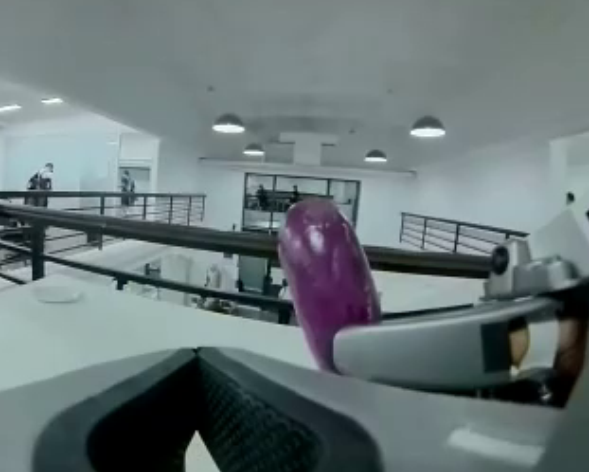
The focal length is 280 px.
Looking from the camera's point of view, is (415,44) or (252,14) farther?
(415,44)

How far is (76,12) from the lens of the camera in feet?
6.363

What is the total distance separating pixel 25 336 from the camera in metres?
0.486

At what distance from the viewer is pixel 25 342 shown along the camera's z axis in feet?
1.539

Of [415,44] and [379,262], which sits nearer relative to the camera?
[379,262]

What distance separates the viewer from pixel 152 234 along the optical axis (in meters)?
0.976

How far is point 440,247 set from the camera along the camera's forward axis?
6795 mm

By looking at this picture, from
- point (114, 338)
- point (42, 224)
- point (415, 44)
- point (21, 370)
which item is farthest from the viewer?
point (415, 44)

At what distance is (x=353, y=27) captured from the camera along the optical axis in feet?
10.671

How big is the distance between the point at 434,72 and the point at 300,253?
531.0 cm

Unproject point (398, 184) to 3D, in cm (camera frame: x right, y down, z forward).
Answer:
(299.9, -140.5, 835.8)

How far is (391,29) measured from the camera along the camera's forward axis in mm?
3263

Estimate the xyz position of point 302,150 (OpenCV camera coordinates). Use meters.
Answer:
(0.247, -2.118, 7.144)

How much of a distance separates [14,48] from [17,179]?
15.655 ft

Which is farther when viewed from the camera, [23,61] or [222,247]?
[23,61]

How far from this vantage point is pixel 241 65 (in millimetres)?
4114

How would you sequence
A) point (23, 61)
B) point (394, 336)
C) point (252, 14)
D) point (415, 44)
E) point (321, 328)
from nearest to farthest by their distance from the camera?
1. point (394, 336)
2. point (321, 328)
3. point (23, 61)
4. point (252, 14)
5. point (415, 44)

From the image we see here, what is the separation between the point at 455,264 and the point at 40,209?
1781mm

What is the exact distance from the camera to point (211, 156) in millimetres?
7499

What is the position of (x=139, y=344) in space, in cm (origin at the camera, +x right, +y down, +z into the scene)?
(-37.9, 28.9, 63.6)

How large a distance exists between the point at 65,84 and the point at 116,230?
9.412 feet

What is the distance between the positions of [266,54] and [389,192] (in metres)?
5.627

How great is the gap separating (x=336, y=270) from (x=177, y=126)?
613.5 cm
